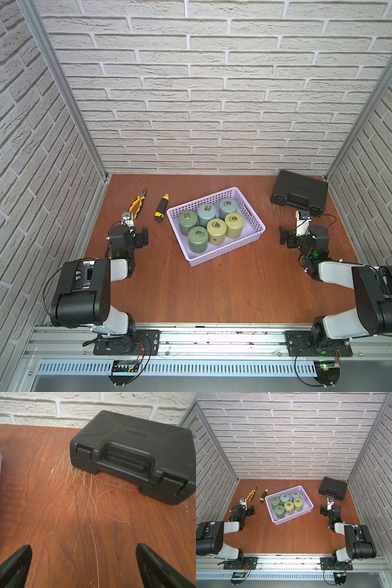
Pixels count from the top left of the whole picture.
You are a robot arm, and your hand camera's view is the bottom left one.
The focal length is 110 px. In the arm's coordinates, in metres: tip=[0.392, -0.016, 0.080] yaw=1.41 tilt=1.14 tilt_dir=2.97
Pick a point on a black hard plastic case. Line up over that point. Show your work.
Black hard plastic case: at (136, 456)
Going straight down, the gripper lands at: (84, 562)
Error right in the image: about 0.092 m
Error up in the image: about 0.147 m
Image right, in the arm's axes = (cos(yaw), sin(yaw)) = (cos(1.41), sin(1.41)) = (0.160, 0.987)
Image up, in the arm's axes = (-sin(yaw), cos(yaw)) = (-0.987, 0.160)
Move = error right * image right + error up * image up = 0.092 * (0.160, 0.987) + 0.147 * (-0.987, 0.160) = (-0.130, 0.114) m
Target = tip + move = (0.392, -0.016) + (-0.130, 0.114) = (0.262, 0.098) m
Distance to move = sqrt((-0.130)^2 + 0.114^2) = 0.173 m
Lined up before the move (within 0.02 m)? 0.173 >= 0.02, so no
